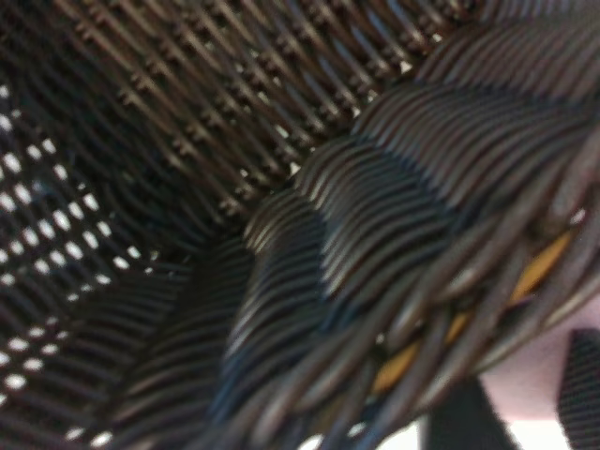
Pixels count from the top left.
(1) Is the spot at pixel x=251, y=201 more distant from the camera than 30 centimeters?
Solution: No
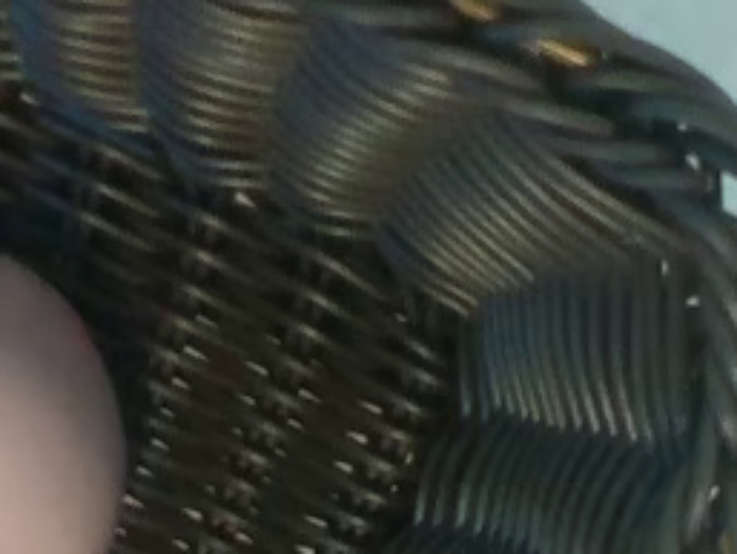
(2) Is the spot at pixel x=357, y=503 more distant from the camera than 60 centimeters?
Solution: No
